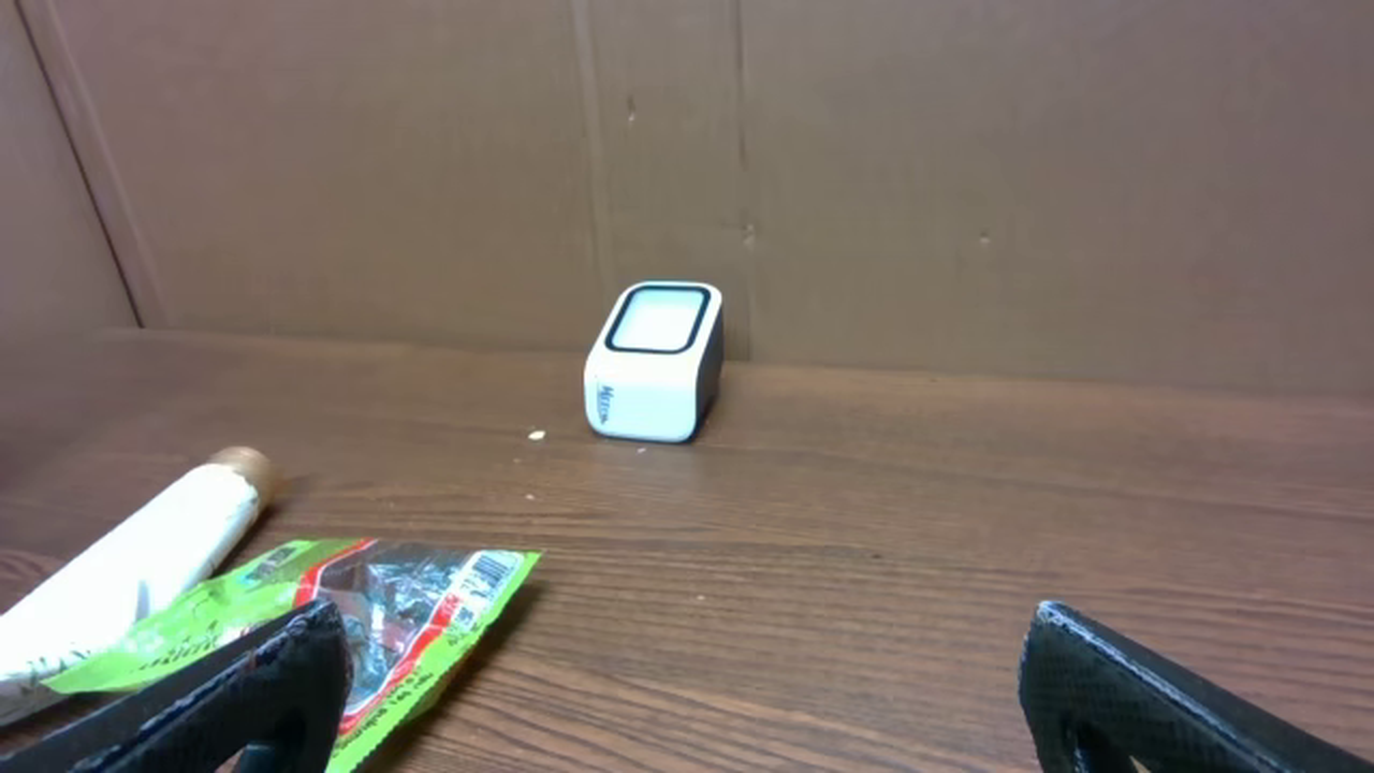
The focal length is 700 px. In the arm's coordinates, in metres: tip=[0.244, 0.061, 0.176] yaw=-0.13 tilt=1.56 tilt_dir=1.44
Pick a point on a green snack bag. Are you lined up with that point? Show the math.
Green snack bag: pixel (417, 593)
Spot straight below the gripper: below the image
Offset right in the image ~ -0.146 m
Offset up in the image ~ 0.202 m
Image right, in the arm's axes = (cos(yaw), sin(yaw)) = (cos(-0.13), sin(-0.13)) = (0.992, -0.130)
Image up, in the arm's axes = (-sin(yaw), cos(yaw)) = (0.130, 0.992)
Move = offset right * image right + offset up * image up = -0.146 * (0.992, -0.130) + 0.202 * (0.130, 0.992) = (-0.119, 0.219) m
New position = tip + move = (0.244, 0.061) + (-0.119, 0.219) = (0.125, 0.280) m
Distance to move = sqrt((-0.119)**2 + 0.219**2) = 0.249 m
Lined up (within 0.02 m)? 0.249 >= 0.02, so no
